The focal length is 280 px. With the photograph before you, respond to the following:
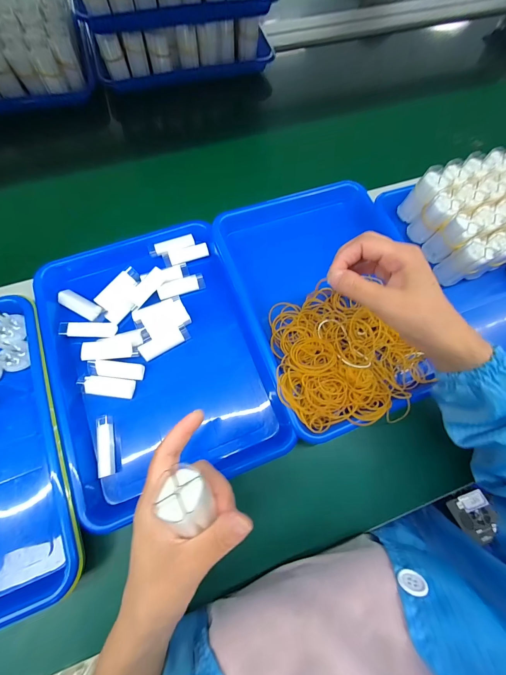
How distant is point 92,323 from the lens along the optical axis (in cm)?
36.5

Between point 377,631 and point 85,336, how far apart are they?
1.296 ft

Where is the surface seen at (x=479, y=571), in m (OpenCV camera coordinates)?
(0.209, 0.215, 0.259)

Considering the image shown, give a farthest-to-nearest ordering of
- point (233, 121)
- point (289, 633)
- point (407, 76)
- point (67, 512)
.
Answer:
point (407, 76), point (233, 121), point (67, 512), point (289, 633)

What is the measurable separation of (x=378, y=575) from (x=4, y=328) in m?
0.468

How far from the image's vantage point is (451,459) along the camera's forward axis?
351 millimetres

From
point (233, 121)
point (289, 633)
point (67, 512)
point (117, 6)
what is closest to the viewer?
point (289, 633)

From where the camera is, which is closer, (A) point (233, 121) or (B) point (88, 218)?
(B) point (88, 218)

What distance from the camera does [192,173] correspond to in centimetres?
64.7

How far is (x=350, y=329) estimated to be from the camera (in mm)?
362

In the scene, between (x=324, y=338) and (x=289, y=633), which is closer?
(x=289, y=633)

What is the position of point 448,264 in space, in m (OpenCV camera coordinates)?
(0.273, -0.102, 0.393)

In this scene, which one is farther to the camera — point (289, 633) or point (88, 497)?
point (88, 497)

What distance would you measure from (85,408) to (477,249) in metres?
0.524

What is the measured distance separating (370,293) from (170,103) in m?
0.626

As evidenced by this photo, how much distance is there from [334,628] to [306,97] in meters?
2.069

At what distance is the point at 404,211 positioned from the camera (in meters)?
0.439

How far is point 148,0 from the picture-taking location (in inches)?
17.61

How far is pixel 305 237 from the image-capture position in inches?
18.18

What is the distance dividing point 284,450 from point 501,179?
48.1 centimetres

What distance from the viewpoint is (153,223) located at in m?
0.645

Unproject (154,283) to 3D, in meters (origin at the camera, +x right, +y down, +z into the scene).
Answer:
(-0.134, -0.072, 0.380)

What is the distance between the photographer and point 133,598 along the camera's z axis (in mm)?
195
